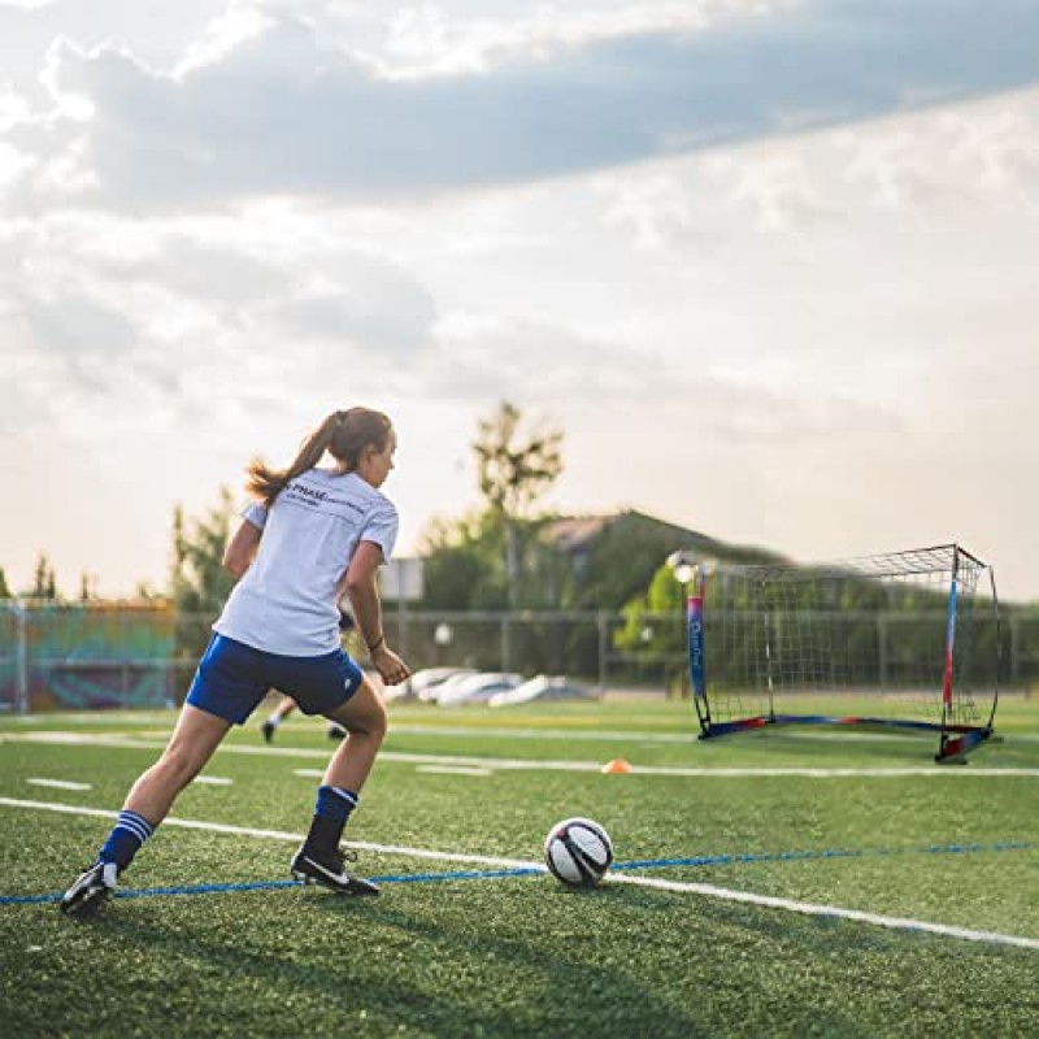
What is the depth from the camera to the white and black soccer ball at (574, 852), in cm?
664.5
